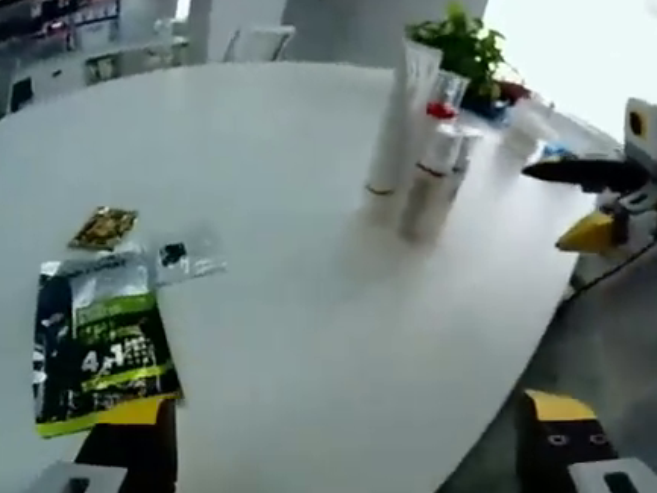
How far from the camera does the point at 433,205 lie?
298 millimetres

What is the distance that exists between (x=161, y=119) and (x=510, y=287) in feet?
1.971

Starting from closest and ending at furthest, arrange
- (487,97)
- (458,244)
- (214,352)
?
(214,352) → (458,244) → (487,97)

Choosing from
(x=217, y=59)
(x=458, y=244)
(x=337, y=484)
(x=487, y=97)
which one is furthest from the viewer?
(x=217, y=59)

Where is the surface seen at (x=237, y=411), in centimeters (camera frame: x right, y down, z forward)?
(-5.6, 9.9, 17.0)

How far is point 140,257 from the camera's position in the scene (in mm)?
246

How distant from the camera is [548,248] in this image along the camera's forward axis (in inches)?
15.20

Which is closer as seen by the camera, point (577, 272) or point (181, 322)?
point (181, 322)

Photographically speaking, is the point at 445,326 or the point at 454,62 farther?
the point at 454,62

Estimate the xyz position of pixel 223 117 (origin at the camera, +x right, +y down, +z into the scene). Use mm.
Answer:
(-188, -233, 525)

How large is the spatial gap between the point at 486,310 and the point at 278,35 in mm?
1410

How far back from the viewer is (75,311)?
187 millimetres

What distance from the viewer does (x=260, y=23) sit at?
7.664 feet

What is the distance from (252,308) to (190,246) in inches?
3.52

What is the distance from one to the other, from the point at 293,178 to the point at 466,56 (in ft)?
2.765

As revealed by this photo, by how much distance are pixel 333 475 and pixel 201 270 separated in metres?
0.184

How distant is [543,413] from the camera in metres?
0.074

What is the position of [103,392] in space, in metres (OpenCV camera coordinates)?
(-0.144, 0.090, 0.152)

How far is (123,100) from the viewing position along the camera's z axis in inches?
22.74

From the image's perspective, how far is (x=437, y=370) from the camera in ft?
0.705

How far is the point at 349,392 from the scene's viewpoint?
0.635 ft

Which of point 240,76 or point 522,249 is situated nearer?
point 522,249

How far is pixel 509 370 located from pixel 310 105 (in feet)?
2.057
